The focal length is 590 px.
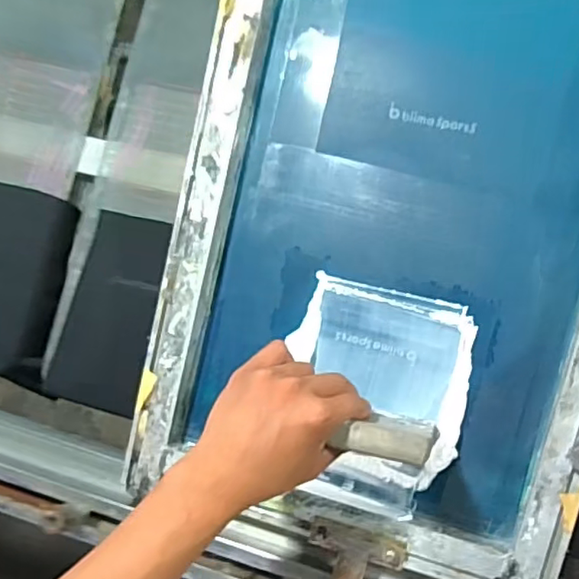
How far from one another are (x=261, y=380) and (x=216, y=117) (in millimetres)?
263

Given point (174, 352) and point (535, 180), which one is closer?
point (535, 180)

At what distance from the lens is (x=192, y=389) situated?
0.566 m

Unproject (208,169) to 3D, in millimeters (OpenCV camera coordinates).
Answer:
(-65, -98, 555)

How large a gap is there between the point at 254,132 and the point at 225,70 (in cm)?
5.4

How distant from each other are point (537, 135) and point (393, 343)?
0.209 metres

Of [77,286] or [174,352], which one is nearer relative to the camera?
[174,352]

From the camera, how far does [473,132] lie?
50.5 centimetres

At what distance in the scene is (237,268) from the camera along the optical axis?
1.857ft

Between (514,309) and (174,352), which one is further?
(174,352)

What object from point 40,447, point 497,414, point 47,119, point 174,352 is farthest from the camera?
point 47,119

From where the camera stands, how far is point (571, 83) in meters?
0.480

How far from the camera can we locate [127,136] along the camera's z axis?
0.669 m

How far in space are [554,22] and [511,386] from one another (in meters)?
0.294

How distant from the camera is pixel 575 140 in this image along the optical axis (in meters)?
0.475

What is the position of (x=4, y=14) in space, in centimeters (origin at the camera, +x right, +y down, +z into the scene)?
(-29.4, -28.2, 73.5)

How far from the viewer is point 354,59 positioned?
0.545m

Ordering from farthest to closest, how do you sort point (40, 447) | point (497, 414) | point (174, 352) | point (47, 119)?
point (47, 119)
point (40, 447)
point (174, 352)
point (497, 414)

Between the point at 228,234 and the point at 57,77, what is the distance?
0.286 m

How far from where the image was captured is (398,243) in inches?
20.45

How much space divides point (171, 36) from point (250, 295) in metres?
0.305

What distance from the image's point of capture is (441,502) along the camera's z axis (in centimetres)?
48.8

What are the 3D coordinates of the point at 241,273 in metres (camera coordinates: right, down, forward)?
(-0.040, -0.009, 0.565)
